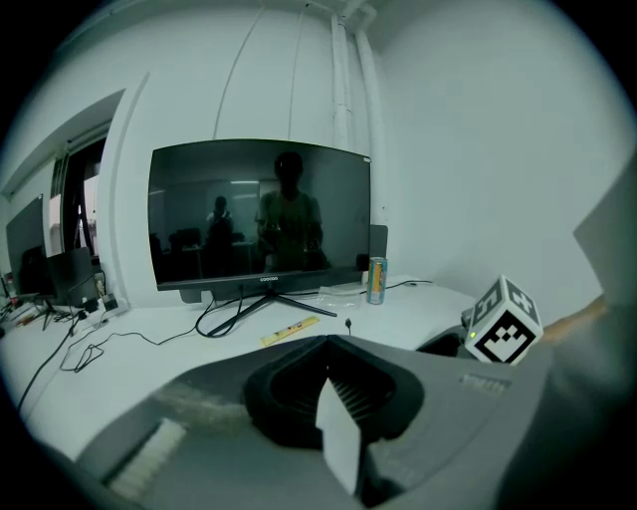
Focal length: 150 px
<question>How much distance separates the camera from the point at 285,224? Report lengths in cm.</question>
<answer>That's 35.9 centimetres.</answer>
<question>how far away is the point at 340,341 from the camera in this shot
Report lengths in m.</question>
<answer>The depth is 0.096 metres.</answer>
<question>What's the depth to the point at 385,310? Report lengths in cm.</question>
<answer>Approximately 41.4 centimetres.</answer>
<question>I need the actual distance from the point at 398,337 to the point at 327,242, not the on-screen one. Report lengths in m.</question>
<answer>It comes to 0.294 metres.</answer>
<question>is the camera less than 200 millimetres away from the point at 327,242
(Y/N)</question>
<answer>N</answer>
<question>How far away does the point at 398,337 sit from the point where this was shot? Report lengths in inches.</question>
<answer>11.7 inches from the camera.</answer>
